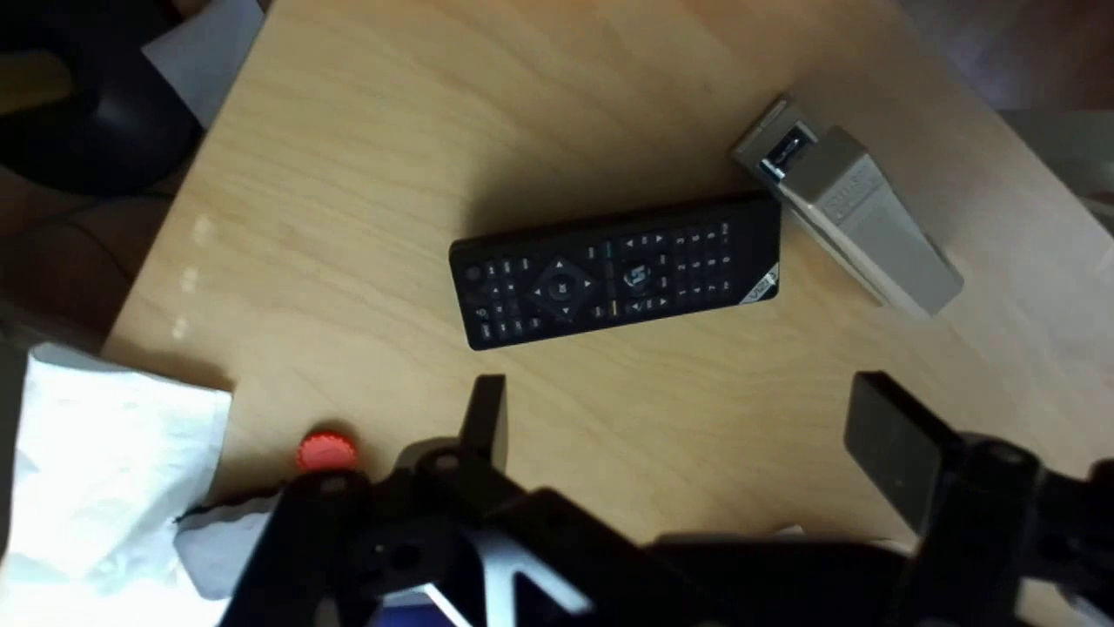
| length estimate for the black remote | 15.6 cm |
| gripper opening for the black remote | 5.2 cm |
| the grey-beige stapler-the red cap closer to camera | The grey-beige stapler |
